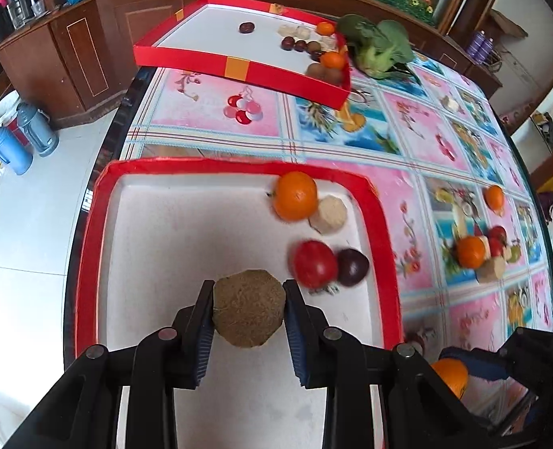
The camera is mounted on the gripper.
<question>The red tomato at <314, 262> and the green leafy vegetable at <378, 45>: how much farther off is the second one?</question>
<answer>approximately 11.5 centimeters</answer>
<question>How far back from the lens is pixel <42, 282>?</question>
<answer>approximately 70.1 centimeters</answer>
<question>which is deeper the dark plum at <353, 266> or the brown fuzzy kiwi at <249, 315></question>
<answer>the dark plum</answer>
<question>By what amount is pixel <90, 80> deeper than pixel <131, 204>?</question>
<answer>approximately 70.4 centimeters</answer>
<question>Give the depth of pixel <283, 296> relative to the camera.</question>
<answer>approximately 10.7 centimeters</answer>
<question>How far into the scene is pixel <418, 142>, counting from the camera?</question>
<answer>approximately 27.5 centimeters</answer>
